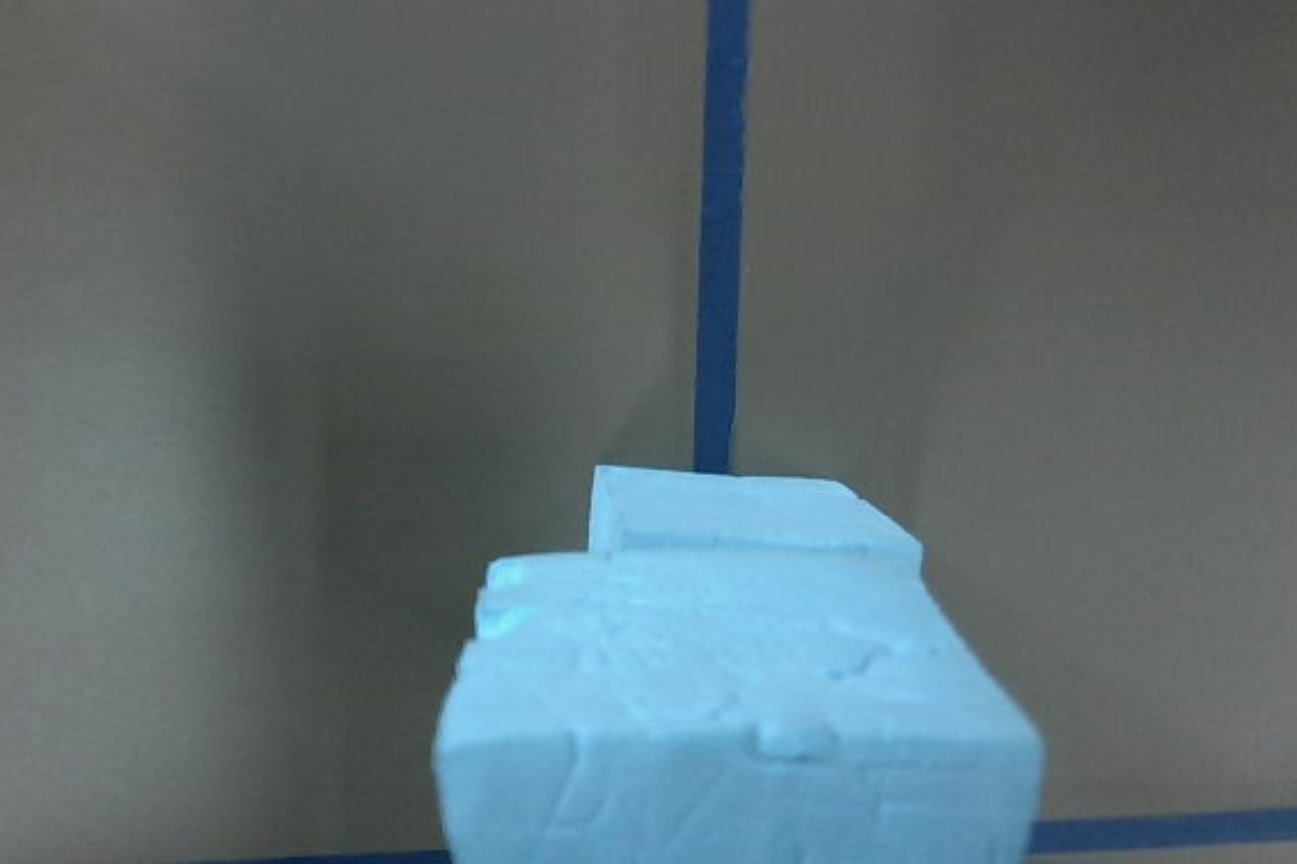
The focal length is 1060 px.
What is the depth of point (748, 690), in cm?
12.5
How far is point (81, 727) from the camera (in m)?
0.261
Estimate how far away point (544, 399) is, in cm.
25.6
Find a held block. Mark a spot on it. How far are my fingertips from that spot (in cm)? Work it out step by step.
Where the fingertips would meet: pixel (702, 809), depth ≈ 16.0 cm
Held block: pixel (741, 768), depth ≈ 11.6 cm
Ahead = object depth - fingertip depth = 11.6 - 16.0 = -4.4 cm
Right of the fingertips ≈ 0.1 cm
Down from the fingertips ≈ -2.0 cm
Straight-line distance = √(ahead² + right² + down²) = √((-4.4)² + 0.1² + (-2.0)²) = 4.8 cm
